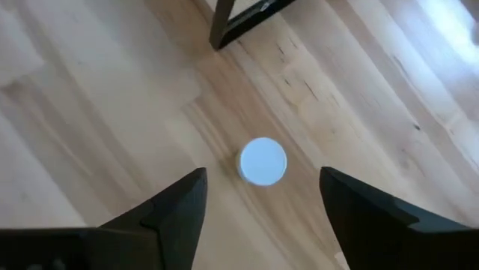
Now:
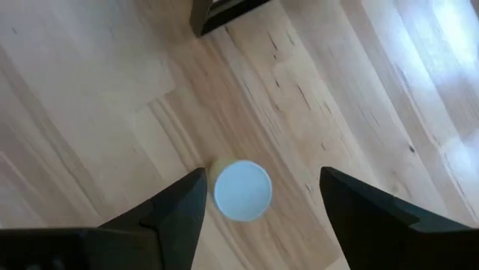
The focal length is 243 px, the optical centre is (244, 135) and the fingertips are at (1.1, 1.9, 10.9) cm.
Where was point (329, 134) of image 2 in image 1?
[338, 120]
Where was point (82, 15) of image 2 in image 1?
[127, 44]
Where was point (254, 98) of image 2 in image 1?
[267, 96]
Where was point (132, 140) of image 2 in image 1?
[170, 138]
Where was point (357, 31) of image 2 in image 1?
[351, 30]
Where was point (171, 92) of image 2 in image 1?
[198, 97]
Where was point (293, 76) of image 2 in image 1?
[300, 75]
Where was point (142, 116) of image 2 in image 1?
[177, 118]
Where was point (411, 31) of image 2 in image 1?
[401, 25]
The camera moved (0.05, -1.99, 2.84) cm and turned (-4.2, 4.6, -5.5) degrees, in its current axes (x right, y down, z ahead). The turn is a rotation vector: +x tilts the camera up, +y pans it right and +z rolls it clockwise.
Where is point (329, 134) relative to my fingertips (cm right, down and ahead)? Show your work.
Same point in image 1: (338, 120)
Lens distortion: small
With the camera's turn undone = (338, 120) rotated by (4.2, -4.6, 5.5) degrees = (319, 111)
Parallax in y = 111 − 134 = -23 px
Pixels from centre = 111 − 135 = -24 px
Depth = (focal length × move down − pixels from centre × move ahead) / parallax = (243 × (-1.99) − (-24) × 2.84) / (-23) = (-483.57 − (-68.16)) / (-23) = -415.41 / (-23) = 18.1 cm
Right of the camera = (x − centre x) × depth / focal length = (329 − 244) × 18.1 / 243 = 6.3 cm
Down from the camera = (y − centre y) × depth / focal length = (134 − 135) × 18.1 / 243 = -0.1 cm
Offset = (right, down, depth) − fingertips = (6.3, -0.1, 18.1) − (1.1, 1.9, 10.9) = (5.2, -2.0, 7.2) cm
Is that point where the fingertips would close? no
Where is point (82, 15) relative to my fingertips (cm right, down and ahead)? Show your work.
Same point in image 1: (127, 44)
Lens distortion: small
With the camera's turn undone = (127, 44) rotated by (4.2, -4.6, 5.5) degrees = (109, 6)
Parallax in x = 109 − 82 = 27 px
Pixels from centre = 109 − 244 = -135 px
Depth = (focal length × move right − pixels from centre × move ahead) / parallax = (243 × 0.05 − (-135) × 2.84) / 27 = (12.15 − (-383.4)) / 27 = 395.55 / 27 = 14.7 cm
Right of the camera ≈ -10.0 cm
Down from the camera ≈ -7.3 cm
Offset = (right, down, depth) − fingertips = (-10.0, -7.3, 14.7) − (1.1, 1.9, 10.9) = (-11.1, -9.2, 3.8) cm
Is that point where the fingertips would close? no
